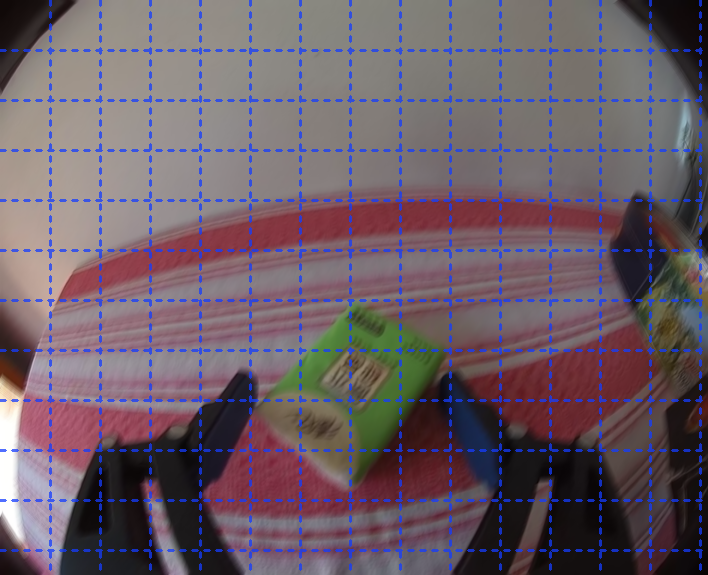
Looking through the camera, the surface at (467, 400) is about 3 inches away.
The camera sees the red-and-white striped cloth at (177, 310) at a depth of 7 inches.
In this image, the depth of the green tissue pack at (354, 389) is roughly 4 inches.
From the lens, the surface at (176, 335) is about 6 inches away.
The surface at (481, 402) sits 3 inches from the camera.
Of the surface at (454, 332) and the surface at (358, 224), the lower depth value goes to the surface at (454, 332).
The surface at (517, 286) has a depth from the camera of 6 inches.
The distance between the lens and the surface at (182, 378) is 5 inches.
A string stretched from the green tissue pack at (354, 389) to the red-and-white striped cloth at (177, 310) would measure 6 inches.
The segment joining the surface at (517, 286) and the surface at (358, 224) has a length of 5 inches.
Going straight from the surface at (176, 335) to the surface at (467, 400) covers 7 inches.
